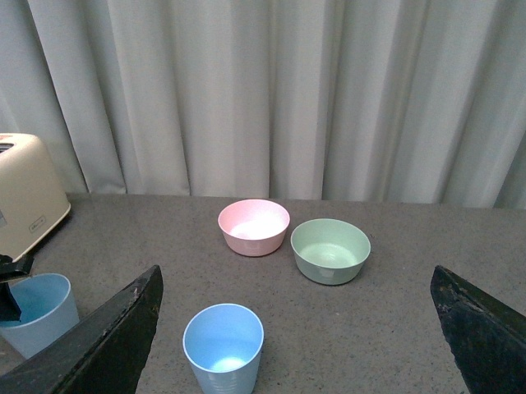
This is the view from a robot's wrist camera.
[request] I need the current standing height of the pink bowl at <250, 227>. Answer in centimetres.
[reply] About 4.4 centimetres
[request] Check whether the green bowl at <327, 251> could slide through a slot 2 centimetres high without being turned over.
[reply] No
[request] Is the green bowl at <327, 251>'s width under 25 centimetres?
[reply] Yes
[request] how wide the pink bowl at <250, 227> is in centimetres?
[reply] About 11.2 centimetres
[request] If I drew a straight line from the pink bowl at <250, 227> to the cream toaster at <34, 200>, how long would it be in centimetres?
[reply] About 36.8 centimetres
